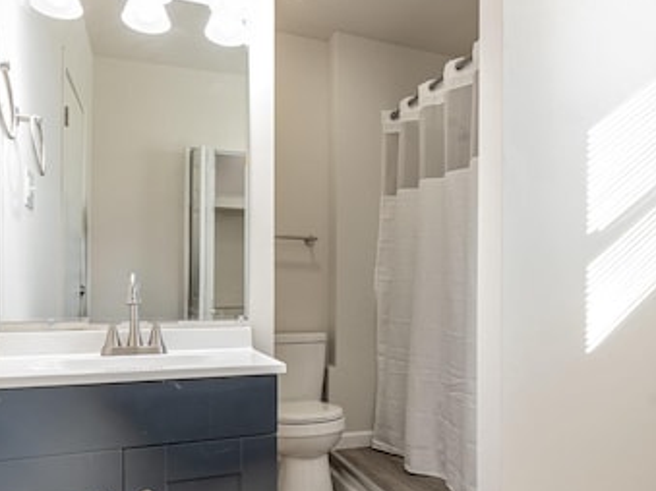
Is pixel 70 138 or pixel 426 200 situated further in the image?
pixel 426 200

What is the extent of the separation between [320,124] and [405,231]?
1.01m

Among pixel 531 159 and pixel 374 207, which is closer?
pixel 531 159

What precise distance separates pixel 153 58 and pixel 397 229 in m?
1.40

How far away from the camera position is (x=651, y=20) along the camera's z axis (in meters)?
1.84

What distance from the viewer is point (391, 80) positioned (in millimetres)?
3587

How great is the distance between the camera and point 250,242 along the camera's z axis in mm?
1979

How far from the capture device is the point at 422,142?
2.73 meters

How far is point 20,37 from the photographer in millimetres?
1878

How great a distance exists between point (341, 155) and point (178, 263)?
1718 mm

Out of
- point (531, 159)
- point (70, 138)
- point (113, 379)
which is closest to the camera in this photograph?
point (113, 379)

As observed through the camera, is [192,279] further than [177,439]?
Yes

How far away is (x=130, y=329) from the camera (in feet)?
5.89

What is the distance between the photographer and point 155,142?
2.00 metres

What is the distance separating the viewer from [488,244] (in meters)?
1.66

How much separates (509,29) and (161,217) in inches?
47.3

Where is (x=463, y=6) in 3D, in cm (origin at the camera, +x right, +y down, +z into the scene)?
(71, -121, 310)

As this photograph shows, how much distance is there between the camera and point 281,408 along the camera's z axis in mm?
2702

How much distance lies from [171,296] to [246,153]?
52cm

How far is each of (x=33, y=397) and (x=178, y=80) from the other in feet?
3.76

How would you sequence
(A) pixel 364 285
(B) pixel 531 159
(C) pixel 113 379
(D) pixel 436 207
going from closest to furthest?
(C) pixel 113 379, (B) pixel 531 159, (D) pixel 436 207, (A) pixel 364 285

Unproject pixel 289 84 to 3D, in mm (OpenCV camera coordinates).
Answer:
(-196, -902, 3538)

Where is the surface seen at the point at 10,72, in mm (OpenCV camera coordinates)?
(-849, -459, 1812)
